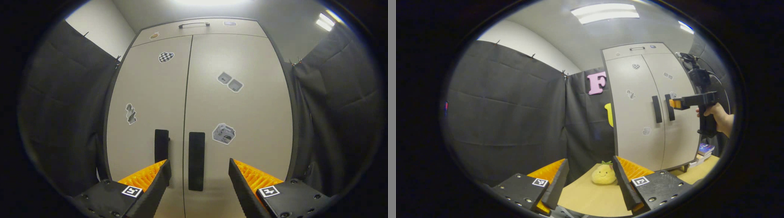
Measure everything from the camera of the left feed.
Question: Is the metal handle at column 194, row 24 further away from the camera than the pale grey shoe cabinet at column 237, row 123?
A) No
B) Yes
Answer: B

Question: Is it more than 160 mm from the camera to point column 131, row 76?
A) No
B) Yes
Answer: B

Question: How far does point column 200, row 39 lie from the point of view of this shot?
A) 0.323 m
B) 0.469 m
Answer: A

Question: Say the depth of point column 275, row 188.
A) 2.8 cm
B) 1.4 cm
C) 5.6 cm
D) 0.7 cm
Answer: C

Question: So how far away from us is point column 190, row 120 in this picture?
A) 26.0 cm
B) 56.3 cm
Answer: A

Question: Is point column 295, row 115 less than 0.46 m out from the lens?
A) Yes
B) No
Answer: A

